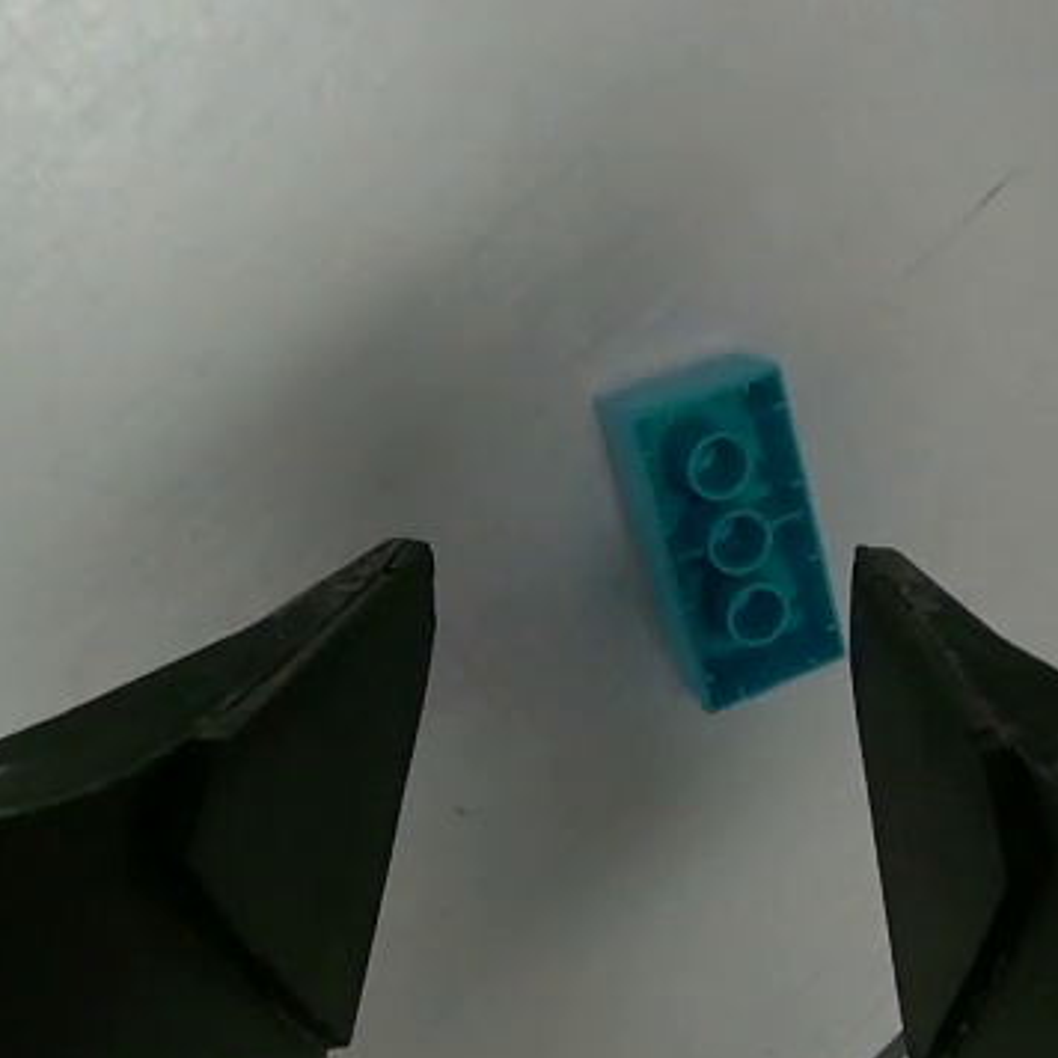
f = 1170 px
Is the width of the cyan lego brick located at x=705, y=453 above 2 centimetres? yep
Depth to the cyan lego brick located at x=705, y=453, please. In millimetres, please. 224
